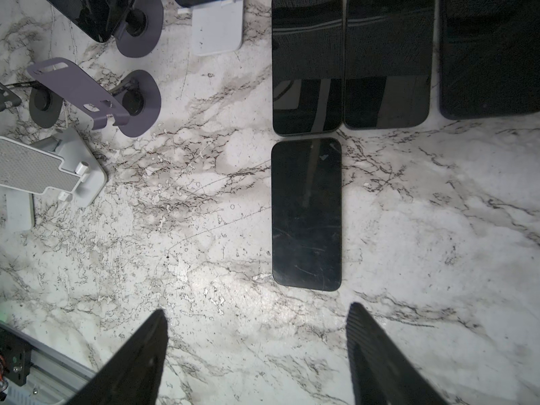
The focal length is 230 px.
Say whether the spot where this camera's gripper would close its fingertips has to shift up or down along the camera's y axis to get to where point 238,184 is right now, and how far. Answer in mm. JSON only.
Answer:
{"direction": "up", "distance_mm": 68}

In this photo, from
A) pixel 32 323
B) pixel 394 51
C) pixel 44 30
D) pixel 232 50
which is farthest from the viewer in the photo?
pixel 32 323

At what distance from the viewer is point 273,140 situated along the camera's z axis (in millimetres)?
255

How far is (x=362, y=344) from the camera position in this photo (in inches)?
3.40

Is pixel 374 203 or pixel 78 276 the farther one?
pixel 78 276

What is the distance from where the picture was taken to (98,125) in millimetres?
257

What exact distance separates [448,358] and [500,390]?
39 millimetres

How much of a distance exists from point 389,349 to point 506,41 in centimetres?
25.9

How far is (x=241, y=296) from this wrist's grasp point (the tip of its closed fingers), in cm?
18.7

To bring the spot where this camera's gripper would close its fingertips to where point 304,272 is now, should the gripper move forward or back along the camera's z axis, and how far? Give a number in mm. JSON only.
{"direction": "forward", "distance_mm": 152}

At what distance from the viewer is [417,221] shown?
0.23 meters

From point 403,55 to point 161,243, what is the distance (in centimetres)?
33.0

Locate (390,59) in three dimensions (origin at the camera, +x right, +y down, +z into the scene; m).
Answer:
(0.110, -0.125, 0.221)

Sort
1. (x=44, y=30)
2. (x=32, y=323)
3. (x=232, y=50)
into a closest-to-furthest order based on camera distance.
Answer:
1. (x=232, y=50)
2. (x=44, y=30)
3. (x=32, y=323)

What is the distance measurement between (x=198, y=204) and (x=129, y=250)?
130mm

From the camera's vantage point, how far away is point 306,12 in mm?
234

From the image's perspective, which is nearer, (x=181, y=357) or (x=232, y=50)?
(x=232, y=50)

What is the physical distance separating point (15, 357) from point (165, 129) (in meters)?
0.48

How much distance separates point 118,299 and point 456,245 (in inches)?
16.09

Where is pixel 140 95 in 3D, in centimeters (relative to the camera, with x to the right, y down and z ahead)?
(-17.7, -13.7, 28.5)

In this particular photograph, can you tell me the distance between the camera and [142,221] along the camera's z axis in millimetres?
299

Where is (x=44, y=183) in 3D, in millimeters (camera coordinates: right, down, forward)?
(-302, -24, 268)

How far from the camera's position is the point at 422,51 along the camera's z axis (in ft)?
0.71

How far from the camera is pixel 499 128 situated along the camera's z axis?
0.21 meters

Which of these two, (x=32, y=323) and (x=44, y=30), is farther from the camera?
(x=32, y=323)

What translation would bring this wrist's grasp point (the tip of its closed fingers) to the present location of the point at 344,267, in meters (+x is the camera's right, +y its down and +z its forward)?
(0.087, 0.015, 0.151)

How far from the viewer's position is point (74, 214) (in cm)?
32.7
